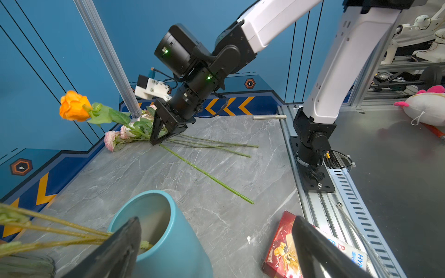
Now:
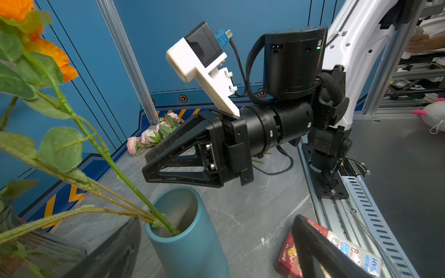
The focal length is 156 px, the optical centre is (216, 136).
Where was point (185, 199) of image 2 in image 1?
[158, 204]
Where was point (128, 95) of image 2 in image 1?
[105, 85]
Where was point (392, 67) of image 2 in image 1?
[378, 58]
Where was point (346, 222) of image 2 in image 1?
[332, 216]
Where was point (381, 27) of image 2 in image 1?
moved
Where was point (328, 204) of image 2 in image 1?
[314, 198]
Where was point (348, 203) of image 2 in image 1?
[335, 196]
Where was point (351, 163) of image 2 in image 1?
[335, 155]
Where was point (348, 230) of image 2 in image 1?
[334, 224]
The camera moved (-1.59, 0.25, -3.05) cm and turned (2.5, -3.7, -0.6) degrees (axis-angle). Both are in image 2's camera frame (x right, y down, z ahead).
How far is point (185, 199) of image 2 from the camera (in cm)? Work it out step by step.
Match in image 1: (158, 204)
Lens distortion: small
With the camera's turn undone = (158, 204) rotated by (-2.5, 3.7, 0.6) degrees = (167, 210)
Disparity in x = 167 - 185 = -18 px
Pixels from centre = 167 - 216 = -49 px
Depth = (focal length · move right - pixels from centre · move ahead) / disparity = (156 · (-1.59) - (-49) · (-3.05)) / (-18) = (-248.04 - 149.45) / (-18) = -397.49 / (-18) = 22.1 cm
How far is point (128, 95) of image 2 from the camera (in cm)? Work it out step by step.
Match in image 1: (105, 85)
Lens distortion: small
With the camera's turn undone = (105, 85) rotated by (-2.5, 3.7, 0.6) degrees = (121, 93)
Disparity in x = 121 - 128 = -7 px, too small to triangulate
Estimated depth ≈ 76.5 cm
